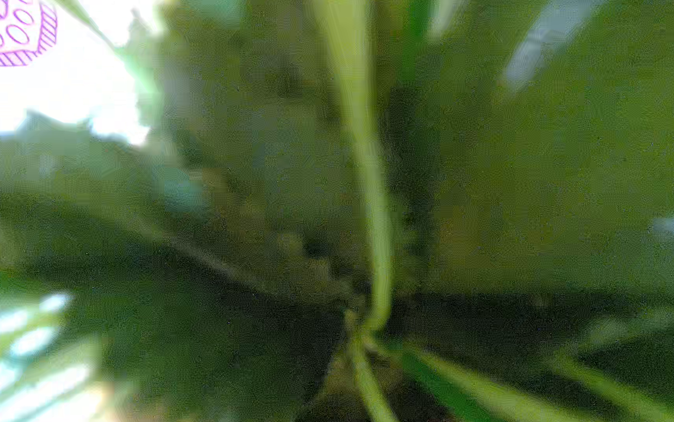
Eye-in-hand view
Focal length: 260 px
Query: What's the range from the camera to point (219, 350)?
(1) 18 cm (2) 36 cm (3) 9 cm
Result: (3)
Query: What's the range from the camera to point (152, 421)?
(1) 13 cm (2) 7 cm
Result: (2)
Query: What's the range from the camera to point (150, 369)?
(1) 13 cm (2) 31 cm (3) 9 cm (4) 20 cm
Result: (3)
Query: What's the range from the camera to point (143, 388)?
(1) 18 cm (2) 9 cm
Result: (2)
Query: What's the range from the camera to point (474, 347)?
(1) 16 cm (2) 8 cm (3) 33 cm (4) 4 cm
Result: (2)
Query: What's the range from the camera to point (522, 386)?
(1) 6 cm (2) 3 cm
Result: (1)
